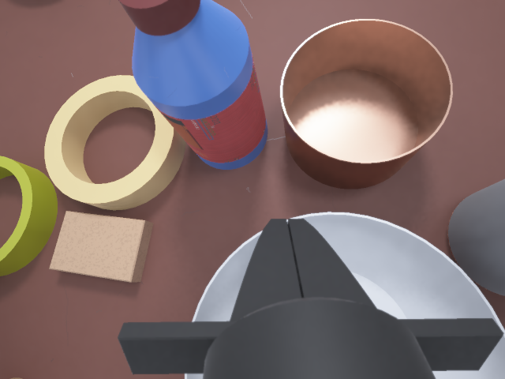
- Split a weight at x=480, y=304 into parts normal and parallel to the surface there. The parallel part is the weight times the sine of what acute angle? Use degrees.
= 84
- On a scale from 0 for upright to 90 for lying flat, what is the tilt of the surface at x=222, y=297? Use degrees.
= 34
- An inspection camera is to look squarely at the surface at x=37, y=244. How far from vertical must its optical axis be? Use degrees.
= 90
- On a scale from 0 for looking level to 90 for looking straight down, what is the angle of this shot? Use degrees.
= 72
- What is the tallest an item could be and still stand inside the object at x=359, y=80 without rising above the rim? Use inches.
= 1.8
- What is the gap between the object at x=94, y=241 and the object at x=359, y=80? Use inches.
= 4.5
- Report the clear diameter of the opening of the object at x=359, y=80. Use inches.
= 3.6
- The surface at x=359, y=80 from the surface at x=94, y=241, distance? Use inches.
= 8.9
